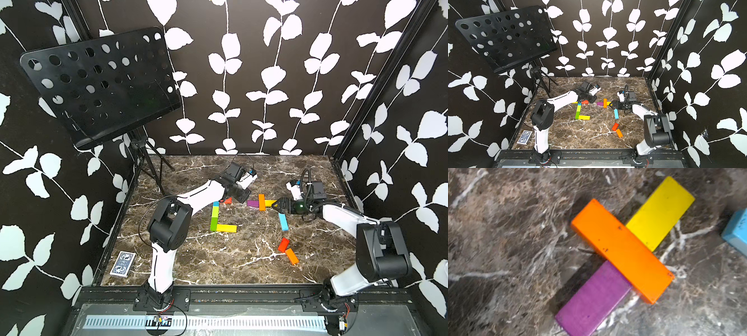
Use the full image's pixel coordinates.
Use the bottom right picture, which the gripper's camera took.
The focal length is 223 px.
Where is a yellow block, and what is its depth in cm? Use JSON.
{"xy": [659, 212], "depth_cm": 18.7}
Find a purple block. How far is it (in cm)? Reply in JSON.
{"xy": [592, 303], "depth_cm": 17.0}
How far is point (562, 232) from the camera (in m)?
0.194
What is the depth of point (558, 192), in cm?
20.1
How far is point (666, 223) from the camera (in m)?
0.185
